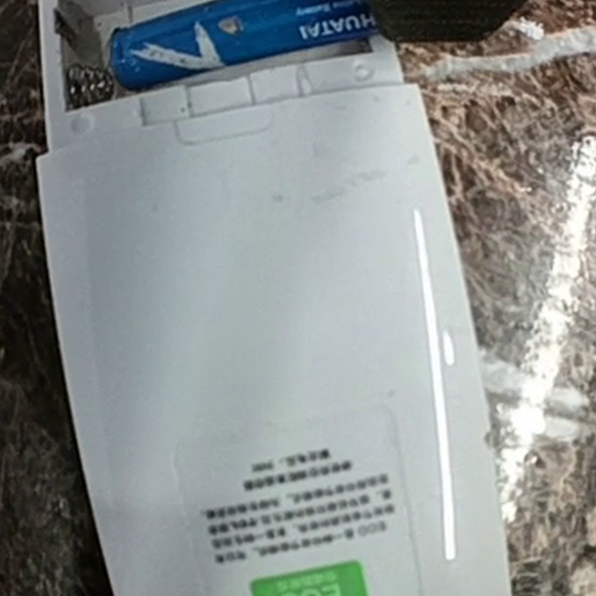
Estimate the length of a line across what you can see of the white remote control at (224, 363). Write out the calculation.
Real size ≈ 5.3 cm
Edge pixels: (69, 391), (472, 320)
Size in the image = √((472 − 69)² + (391 − 320)²) = 409 px
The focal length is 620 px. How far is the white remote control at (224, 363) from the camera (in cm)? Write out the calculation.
Depth = focal length × real size ÷ size in the image = 620 × 5.3 ÷ 409 = 8.0 cm
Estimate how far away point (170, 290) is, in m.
0.08
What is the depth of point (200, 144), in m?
0.08
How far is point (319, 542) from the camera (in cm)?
7.7
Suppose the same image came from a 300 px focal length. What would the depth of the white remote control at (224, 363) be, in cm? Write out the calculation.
Depth = focal length × real size ÷ size in the image = 300 × 5.3 ÷ 409 = 3.9 cm
